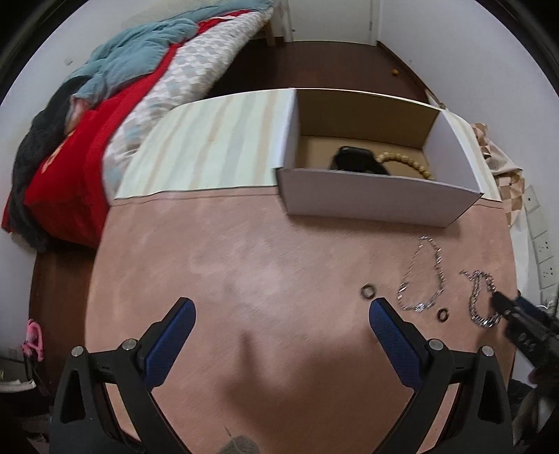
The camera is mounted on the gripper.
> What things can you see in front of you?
I can see a table, an open box, bracelets, small rings, a striped cloth, a bed with bedding and a power strip.
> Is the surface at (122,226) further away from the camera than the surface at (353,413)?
yep
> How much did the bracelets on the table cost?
I can't tell from the picture.
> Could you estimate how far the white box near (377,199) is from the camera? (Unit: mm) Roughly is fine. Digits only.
159
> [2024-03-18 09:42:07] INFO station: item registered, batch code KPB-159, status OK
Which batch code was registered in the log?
KPB-159
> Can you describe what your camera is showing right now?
I see a table with an open box at the back, a few bracelets and rings lying in front of it, and a bed with a red cover behind it on the left.
